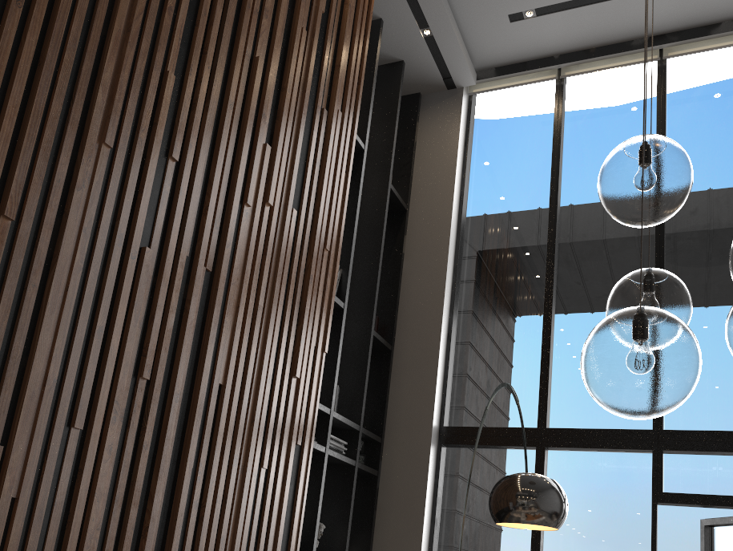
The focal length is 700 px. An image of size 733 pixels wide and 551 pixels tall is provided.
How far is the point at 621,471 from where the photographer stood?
515 centimetres

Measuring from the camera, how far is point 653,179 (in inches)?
71.9

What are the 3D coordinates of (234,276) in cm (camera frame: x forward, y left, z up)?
(377, 70, -1)

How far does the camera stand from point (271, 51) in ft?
14.2

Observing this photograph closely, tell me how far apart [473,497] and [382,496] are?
749 millimetres

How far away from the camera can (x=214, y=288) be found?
3598 millimetres

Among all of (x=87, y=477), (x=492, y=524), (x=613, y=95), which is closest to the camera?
(x=87, y=477)

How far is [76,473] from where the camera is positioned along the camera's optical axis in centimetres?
269

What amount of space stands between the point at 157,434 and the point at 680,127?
5.11 meters

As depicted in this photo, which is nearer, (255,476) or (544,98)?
(255,476)

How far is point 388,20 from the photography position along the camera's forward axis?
6.36 metres

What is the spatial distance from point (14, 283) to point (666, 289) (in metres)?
2.17

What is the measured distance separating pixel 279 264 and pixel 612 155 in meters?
2.53

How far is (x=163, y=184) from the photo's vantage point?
3.35 meters

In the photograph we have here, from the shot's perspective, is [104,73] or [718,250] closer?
[104,73]

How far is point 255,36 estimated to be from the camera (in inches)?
166

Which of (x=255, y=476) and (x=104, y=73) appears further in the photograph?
(x=255, y=476)

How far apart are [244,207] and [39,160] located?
132cm

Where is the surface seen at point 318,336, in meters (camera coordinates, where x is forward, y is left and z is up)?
(4.55, 0.31, -0.40)

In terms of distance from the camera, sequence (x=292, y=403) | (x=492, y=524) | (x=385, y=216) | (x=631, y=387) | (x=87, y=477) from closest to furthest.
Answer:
(x=631, y=387)
(x=87, y=477)
(x=292, y=403)
(x=492, y=524)
(x=385, y=216)

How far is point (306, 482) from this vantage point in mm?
4239

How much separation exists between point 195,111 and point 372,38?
3067 millimetres

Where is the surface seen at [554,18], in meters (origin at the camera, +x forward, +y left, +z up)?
(6.40, -1.60, 2.14)
